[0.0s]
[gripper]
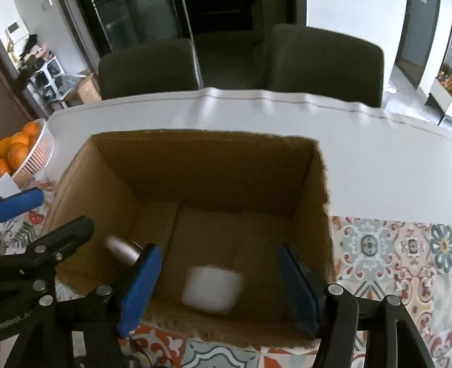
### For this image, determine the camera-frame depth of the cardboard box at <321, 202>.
about 14 centimetres

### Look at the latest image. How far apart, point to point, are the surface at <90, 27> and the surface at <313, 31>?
about 159 centimetres

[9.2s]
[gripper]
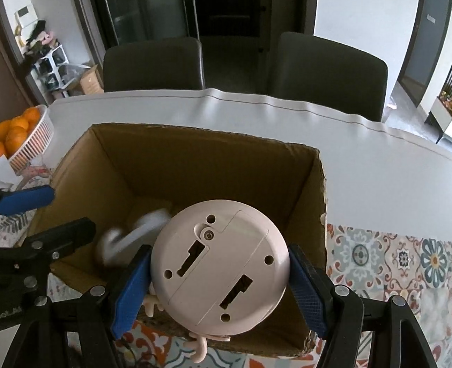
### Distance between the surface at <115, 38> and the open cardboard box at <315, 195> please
about 181 centimetres

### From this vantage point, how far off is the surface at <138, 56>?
about 51 centimetres

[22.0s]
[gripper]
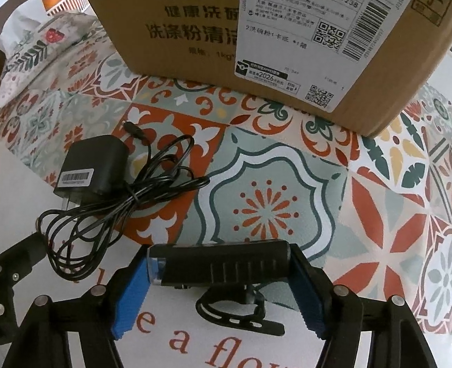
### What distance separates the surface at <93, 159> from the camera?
about 12 centimetres

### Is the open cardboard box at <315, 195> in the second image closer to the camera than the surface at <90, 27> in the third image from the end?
yes

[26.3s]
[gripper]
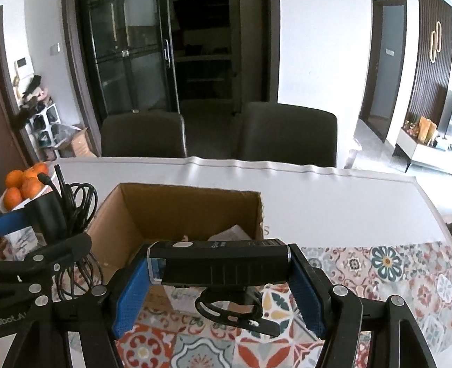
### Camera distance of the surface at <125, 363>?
about 22 centimetres

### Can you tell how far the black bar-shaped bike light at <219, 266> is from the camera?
about 10 centimetres

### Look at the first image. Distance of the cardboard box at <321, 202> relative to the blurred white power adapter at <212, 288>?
about 18 centimetres

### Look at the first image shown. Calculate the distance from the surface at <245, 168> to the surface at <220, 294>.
about 15 centimetres

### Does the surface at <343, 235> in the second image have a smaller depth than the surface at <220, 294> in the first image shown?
no

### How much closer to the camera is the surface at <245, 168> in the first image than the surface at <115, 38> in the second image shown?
102 centimetres

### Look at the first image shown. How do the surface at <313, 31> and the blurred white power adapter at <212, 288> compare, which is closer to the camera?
the blurred white power adapter at <212, 288>

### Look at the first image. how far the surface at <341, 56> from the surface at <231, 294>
about 65 centimetres

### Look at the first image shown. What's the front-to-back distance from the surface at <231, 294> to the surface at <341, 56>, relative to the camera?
about 24 centimetres

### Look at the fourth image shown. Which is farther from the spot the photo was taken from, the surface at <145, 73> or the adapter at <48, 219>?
the surface at <145, 73>

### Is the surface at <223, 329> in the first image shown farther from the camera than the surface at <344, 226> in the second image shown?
no

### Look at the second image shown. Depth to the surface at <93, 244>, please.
about 23 centimetres

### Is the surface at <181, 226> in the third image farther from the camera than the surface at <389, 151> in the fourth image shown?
no

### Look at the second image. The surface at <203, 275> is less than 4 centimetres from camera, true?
no

